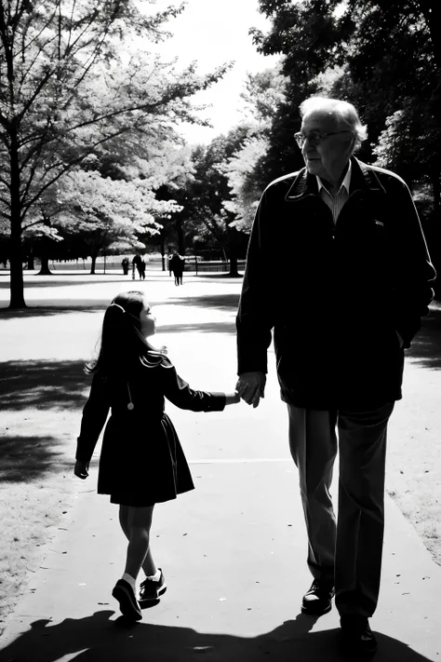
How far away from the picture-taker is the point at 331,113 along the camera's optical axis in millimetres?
3469

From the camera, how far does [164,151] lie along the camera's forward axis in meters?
26.0

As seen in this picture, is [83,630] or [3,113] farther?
[3,113]

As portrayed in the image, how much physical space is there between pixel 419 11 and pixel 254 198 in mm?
25868

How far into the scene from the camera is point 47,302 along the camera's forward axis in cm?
2870

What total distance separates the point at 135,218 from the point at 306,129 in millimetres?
27048

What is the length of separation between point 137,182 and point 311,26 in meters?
9.91

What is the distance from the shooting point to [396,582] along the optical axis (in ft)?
13.2

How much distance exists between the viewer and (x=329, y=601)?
12.3ft

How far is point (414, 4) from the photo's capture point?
20.0m

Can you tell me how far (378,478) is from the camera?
3.49m

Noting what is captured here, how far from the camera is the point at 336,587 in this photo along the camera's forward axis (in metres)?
3.50

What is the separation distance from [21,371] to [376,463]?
923 centimetres

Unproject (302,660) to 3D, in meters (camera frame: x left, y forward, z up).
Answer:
(-0.29, 3.23, -1.17)

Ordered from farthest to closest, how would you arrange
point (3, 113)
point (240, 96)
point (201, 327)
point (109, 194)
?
point (240, 96), point (109, 194), point (3, 113), point (201, 327)

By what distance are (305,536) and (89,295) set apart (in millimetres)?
28633

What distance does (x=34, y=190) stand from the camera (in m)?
26.9

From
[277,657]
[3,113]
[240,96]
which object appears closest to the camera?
[277,657]

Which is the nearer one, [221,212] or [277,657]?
[277,657]

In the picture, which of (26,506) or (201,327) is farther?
(201,327)

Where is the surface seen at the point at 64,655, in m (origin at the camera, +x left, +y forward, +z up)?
(0.57, 3.30, -1.18)

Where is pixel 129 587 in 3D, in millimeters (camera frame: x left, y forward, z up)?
(360, 3604, -1019)

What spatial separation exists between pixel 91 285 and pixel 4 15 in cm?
2023
